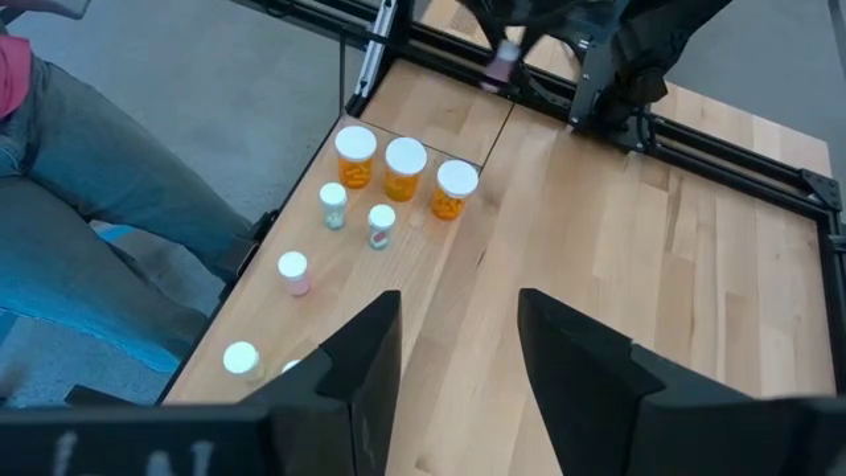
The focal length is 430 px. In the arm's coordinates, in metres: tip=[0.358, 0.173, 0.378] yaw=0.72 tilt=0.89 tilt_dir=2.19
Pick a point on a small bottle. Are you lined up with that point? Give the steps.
Small bottle: pixel (292, 262)
Going straight down, the gripper lands at: (388, 438)
Error right in the image ≈ -0.102 m
Error up in the image ≈ 0.141 m
Image right, in the arm's axes = (cos(yaw), sin(yaw)) = (cos(0.72), sin(0.72)) = (0.752, 0.659)
Image up, in the arm's axes = (-sin(yaw), cos(yaw)) = (-0.659, 0.752)
Move = error right × image right + error up × image up = -0.102 × (0.752, 0.659) + 0.141 × (-0.659, 0.752) = (-0.170, 0.039) m
Target = tip + move = (0.358, 0.173) + (-0.170, 0.039) = (0.188, 0.212) m
Distance to move = √((-0.170)² + 0.039²) = 0.174 m
Lined up (within 0.02 m)? 0.174 ≥ 0.02, so no
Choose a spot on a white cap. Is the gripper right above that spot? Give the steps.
White cap: pixel (456, 172)
Going straight down, the gripper lands at: (388, 438)
Error right in the image ≈ 0.057 m
Error up in the image ≈ 0.260 m
Image right, in the arm's axes = (cos(yaw), sin(yaw)) = (cos(0.72), sin(0.72)) = (0.752, 0.659)
Image up, in the arm's axes = (-sin(yaw), cos(yaw)) = (-0.659, 0.752)
Move = error right × image right + error up × image up = 0.057 × (0.752, 0.659) + 0.260 × (-0.659, 0.752) = (-0.128, 0.233) m
Target = tip + move = (0.358, 0.173) + (-0.128, 0.233) = (0.230, 0.406) m
Distance to move = √((-0.128)² + 0.233²) = 0.266 m
Lined up (within 0.02 m)? 0.266 ≥ 0.02, so no
